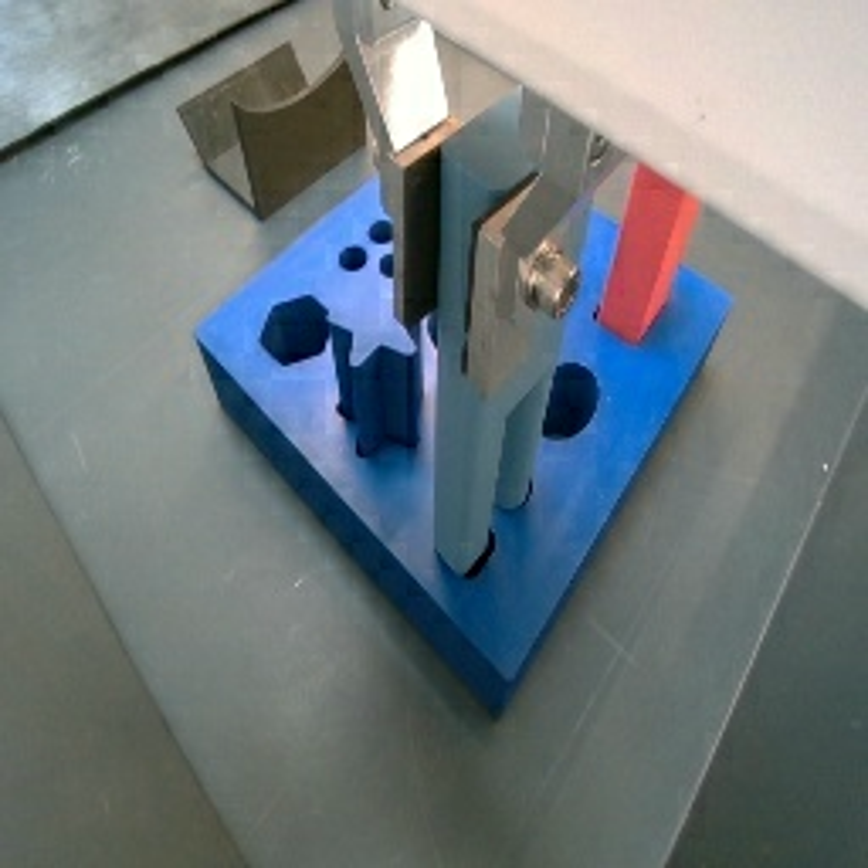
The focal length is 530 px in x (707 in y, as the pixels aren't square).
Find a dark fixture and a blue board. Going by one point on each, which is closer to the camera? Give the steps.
Dark fixture: at (293, 137), depth: about 42.0 cm
Blue board: at (323, 459), depth: about 26.6 cm
Compare the depths: 26.6 < 42.0
Closer: blue board
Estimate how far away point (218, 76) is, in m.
0.541
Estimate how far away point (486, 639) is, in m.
0.224
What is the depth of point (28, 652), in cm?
23.7
